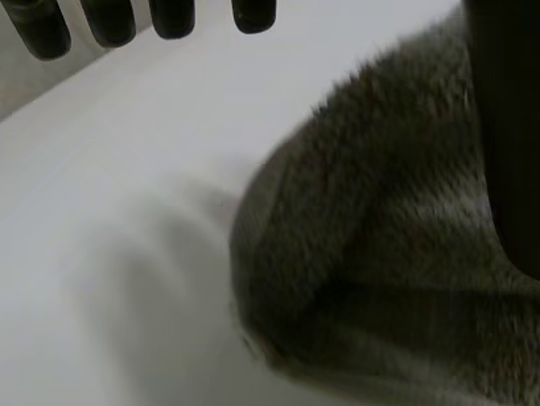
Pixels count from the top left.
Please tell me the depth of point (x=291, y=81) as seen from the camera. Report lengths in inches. 13.1 in
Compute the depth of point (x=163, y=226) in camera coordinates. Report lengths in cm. 26.7 cm
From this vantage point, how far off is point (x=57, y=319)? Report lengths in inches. 9.6 in
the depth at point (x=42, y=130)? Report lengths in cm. 46.9 cm
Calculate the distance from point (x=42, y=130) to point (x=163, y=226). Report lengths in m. 0.265 m
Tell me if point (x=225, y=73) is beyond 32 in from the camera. nope
